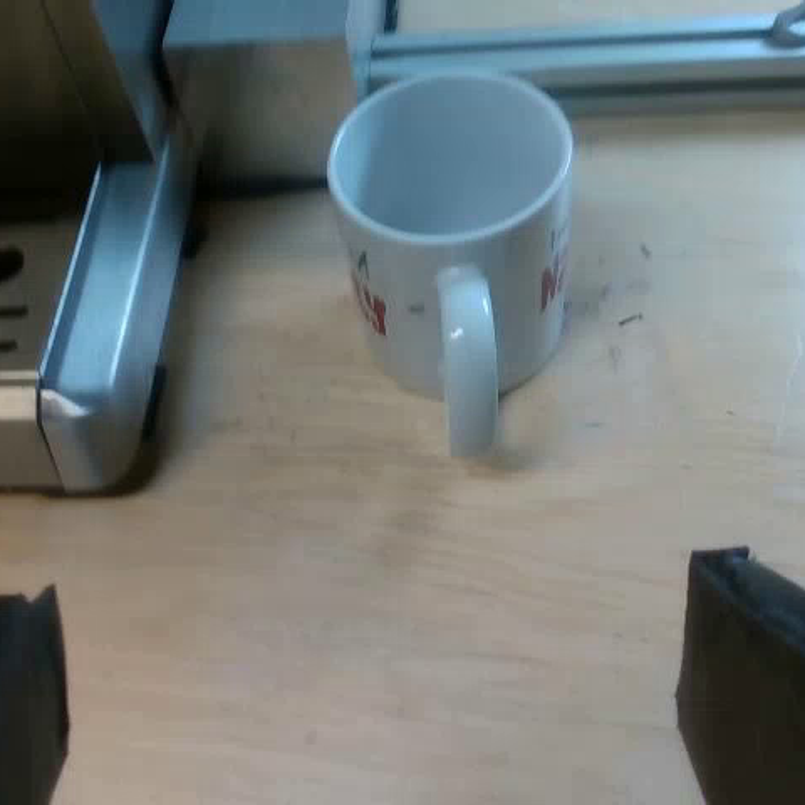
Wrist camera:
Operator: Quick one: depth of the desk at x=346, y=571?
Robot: 37.2 centimetres
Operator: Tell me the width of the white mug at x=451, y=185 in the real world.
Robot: 7.8 centimetres
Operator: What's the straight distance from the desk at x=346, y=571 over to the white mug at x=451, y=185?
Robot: 15.6 centimetres
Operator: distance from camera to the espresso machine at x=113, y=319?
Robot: 38.3 centimetres
